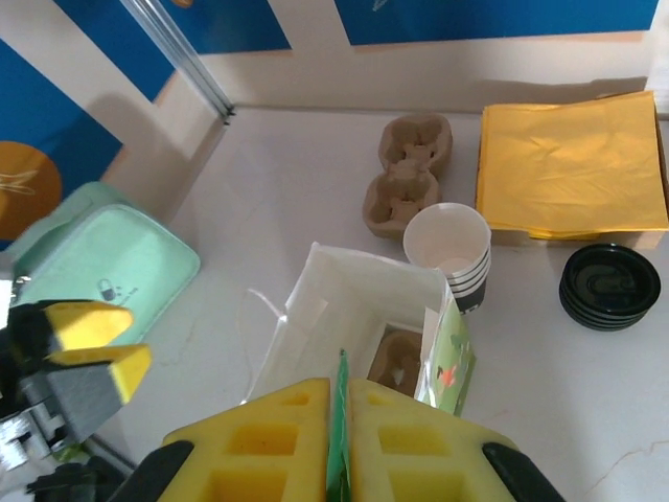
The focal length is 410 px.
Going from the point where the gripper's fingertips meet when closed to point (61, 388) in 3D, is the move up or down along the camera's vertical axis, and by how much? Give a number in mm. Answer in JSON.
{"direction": "down", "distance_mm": 52}

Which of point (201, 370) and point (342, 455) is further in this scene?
point (201, 370)

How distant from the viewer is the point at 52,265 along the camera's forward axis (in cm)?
55.6

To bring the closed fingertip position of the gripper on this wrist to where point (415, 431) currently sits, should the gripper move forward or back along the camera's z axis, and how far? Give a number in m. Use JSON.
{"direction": "back", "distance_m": 0.022}

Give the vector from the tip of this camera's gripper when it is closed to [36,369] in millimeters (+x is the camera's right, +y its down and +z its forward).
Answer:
(-185, 40, 157)

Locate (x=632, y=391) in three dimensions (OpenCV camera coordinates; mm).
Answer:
(325, 152, 440)

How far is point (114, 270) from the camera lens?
2.051 ft

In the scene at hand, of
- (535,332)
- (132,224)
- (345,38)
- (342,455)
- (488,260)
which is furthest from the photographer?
(345,38)

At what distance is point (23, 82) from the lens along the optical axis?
64.9cm

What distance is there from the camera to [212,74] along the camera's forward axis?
3.025 feet

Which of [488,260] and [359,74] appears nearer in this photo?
[488,260]

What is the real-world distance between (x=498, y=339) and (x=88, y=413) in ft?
1.456

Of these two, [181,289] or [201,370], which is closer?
[201,370]

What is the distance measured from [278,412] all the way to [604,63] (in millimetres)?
677

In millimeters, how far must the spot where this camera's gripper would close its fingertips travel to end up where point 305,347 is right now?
283

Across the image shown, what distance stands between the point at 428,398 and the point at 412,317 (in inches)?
7.46

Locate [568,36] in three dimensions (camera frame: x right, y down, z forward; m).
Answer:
(0.314, -0.287, 0.542)

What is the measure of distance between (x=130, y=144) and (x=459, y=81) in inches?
25.26

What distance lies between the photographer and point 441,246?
16.89 inches

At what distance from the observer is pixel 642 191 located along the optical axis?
480mm

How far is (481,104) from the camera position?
0.699 metres

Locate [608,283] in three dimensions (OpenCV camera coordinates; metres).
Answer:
(0.309, 0.037, 0.455)

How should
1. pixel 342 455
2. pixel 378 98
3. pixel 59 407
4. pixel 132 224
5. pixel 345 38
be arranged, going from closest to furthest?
pixel 342 455, pixel 59 407, pixel 132 224, pixel 345 38, pixel 378 98

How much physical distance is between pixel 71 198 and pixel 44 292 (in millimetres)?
143

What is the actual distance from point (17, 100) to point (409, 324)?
2.279 feet

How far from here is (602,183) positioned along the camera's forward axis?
506mm

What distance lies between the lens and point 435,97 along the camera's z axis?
72.6cm
